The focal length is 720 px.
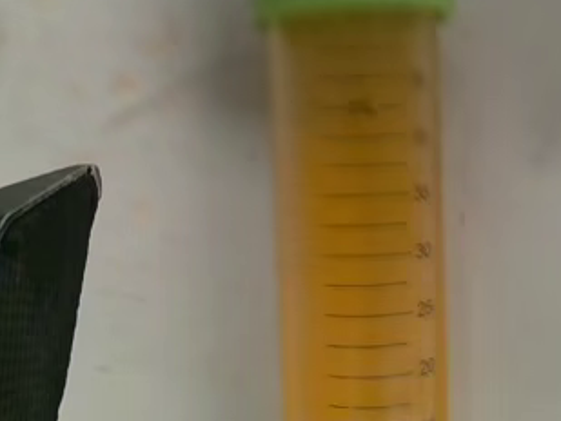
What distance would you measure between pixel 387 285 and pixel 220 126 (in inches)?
1.74

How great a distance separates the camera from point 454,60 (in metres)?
0.131

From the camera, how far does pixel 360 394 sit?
0.125 metres

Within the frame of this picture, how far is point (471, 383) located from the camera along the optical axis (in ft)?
0.453

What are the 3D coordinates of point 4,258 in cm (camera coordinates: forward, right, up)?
(7.0, -2.6, -0.5)

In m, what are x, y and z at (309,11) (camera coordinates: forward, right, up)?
(0.115, 0.005, 0.032)

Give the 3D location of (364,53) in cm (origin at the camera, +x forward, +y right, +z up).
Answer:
(11.5, 1.4, 2.5)

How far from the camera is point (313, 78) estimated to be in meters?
0.118

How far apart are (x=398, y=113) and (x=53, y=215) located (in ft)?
0.193

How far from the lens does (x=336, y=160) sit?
0.119 metres

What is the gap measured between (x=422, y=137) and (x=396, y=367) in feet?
0.127

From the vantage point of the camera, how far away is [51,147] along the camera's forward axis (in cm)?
14.3

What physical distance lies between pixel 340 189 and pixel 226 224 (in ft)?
0.097

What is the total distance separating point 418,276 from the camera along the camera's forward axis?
4.82 inches

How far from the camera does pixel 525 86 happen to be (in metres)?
0.129

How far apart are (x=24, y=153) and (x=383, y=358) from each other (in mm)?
80

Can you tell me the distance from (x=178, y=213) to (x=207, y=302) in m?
0.018

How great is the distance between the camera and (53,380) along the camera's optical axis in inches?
3.28
